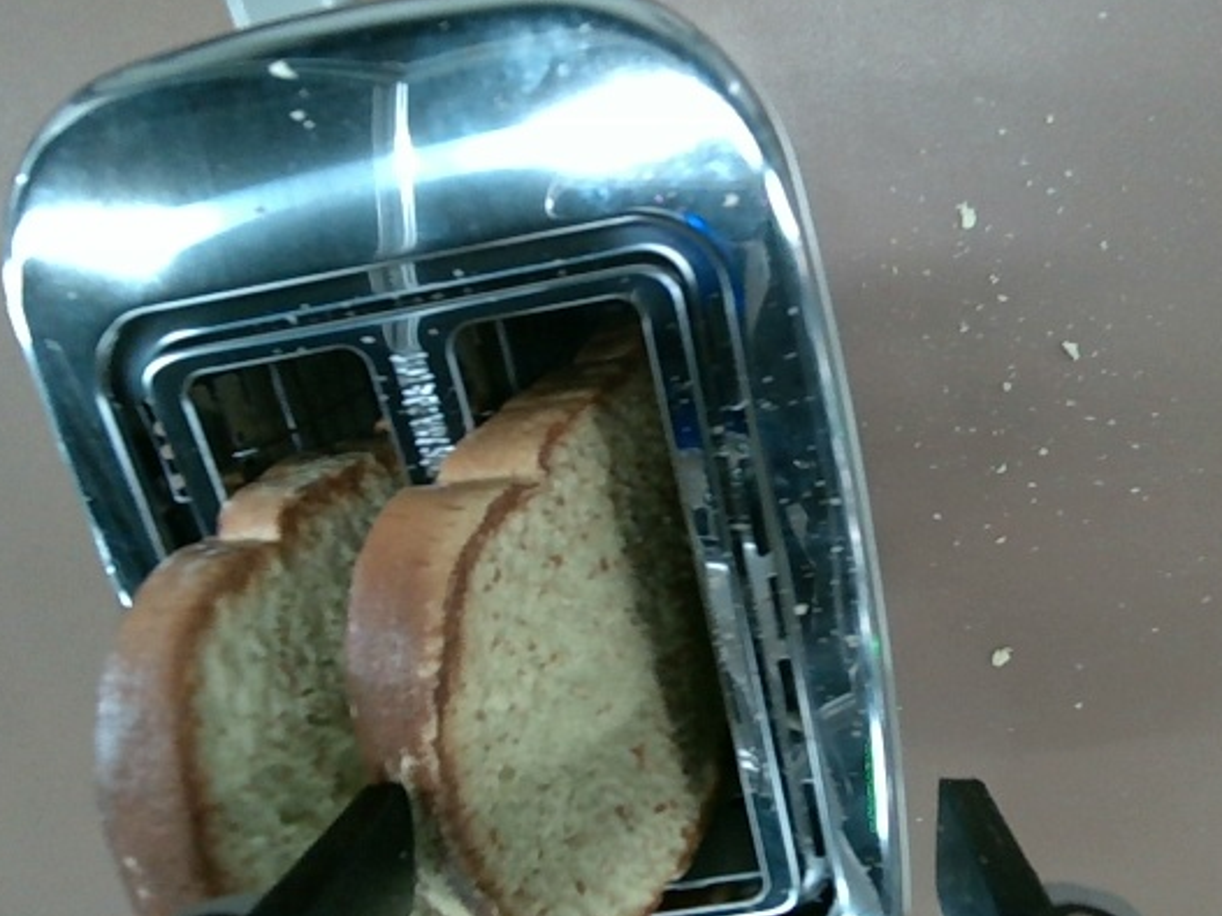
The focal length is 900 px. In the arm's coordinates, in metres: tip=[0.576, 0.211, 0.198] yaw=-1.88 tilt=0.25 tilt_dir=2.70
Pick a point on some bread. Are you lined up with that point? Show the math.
Bread: pixel (536, 692)
Going straight down, the gripper lands at: (689, 697)
Error right in the image ≈ -0.024 m
Error up in the image ≈ 0.023 m
Image right, in the arm's axes = (cos(yaw), sin(yaw)) = (cos(-1.88), sin(-1.88)) = (-0.304, -0.953)
Image up, in the arm's axes = (-sin(yaw), cos(yaw)) = (0.953, -0.304)
Move = error right · image right + error up · image up = -0.024 · (-0.304, -0.953) + 0.023 · (0.953, -0.304) = (0.029, 0.016) m
Target = tip + move = (0.576, 0.211) + (0.029, 0.016) = (0.605, 0.227) m
Distance to move = √(0.029² + 0.016²) = 0.033 m
Lined up (within 0.02 m)? 0.033 ≥ 0.02, so no
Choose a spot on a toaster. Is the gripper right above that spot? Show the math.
Toaster: pixel (316, 230)
Going straight down, the gripper lands at: (689, 697)
Error right in the image ≈ -0.062 m
Error up in the image ≈ 0.101 m
Image right, in the arm's axes = (cos(yaw), sin(yaw)) = (cos(-1.88), sin(-1.88)) = (-0.304, -0.953)
Image up, in the arm's axes = (-sin(yaw), cos(yaw)) = (0.953, -0.304)
Move = error right · image right + error up · image up = -0.062 · (-0.304, -0.953) + 0.101 · (0.953, -0.304) = (0.115, 0.028) m
Target = tip + move = (0.576, 0.211) + (0.115, 0.028) = (0.691, 0.239) m
Distance to move = √(0.115² + 0.028²) = 0.118 m
Lined up (within 0.02 m)? 0.118 ≥ 0.02, so no
